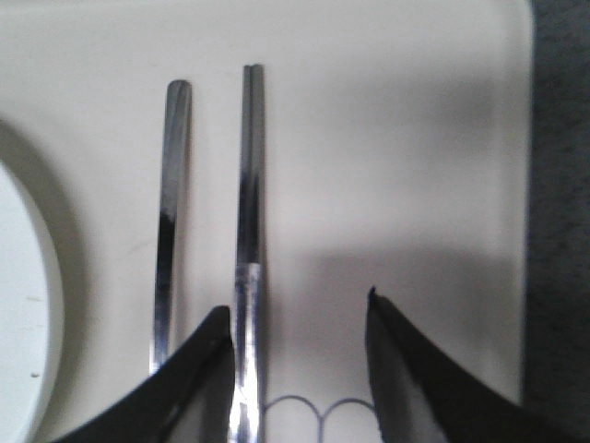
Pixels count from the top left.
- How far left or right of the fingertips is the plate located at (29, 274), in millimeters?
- left: 109 mm
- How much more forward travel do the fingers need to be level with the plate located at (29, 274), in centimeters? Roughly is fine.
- 6 cm
